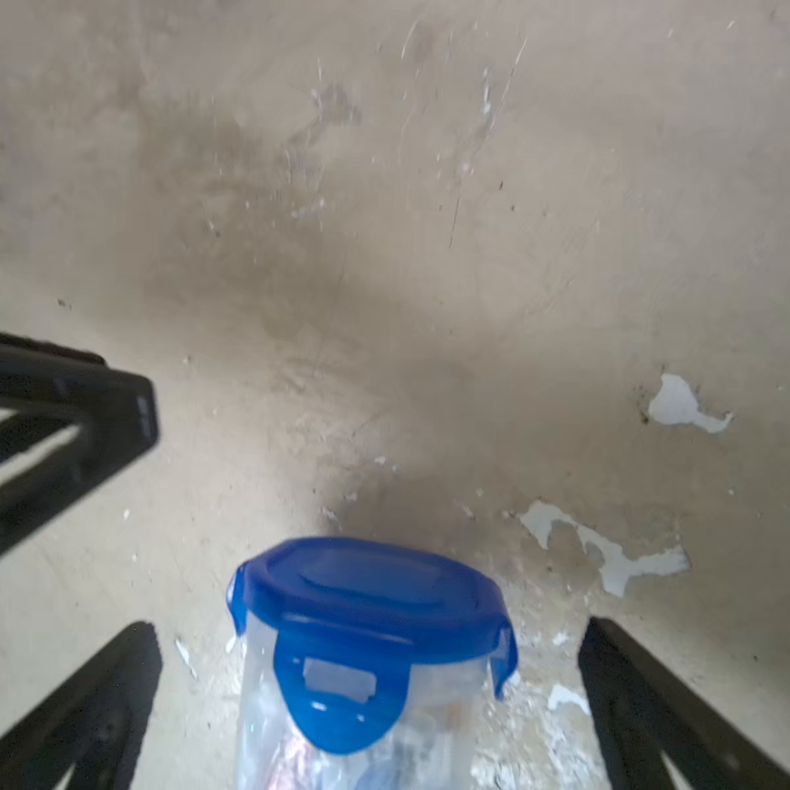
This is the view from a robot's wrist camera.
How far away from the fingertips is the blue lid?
0.021m
